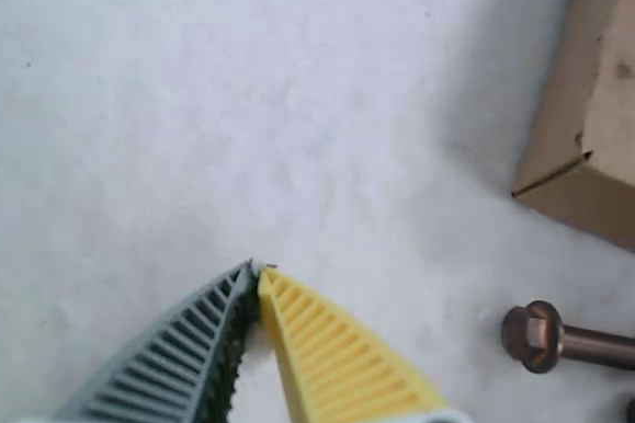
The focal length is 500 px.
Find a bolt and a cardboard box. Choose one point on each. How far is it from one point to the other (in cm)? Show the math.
Bolt: pixel (536, 339), depth ≈ 13.6 cm
Cardboard box: pixel (577, 169), depth ≈ 13.1 cm
Gap across the image ≈ 4.7 cm
Depth gap = 13.6 - 13.1 = 0.5 cm
Total distance = √(gap across the image² + depth gap²) = √(4.7² + 0.5²) = 4.7 cm
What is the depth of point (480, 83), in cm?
16.8
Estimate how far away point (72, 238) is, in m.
0.146
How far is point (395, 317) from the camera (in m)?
0.147
